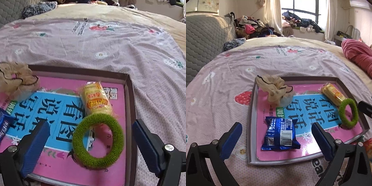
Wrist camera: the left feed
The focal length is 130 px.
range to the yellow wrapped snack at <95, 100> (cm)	22.2
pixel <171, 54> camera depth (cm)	40.2
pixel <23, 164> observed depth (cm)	6.3
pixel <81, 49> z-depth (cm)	38.4
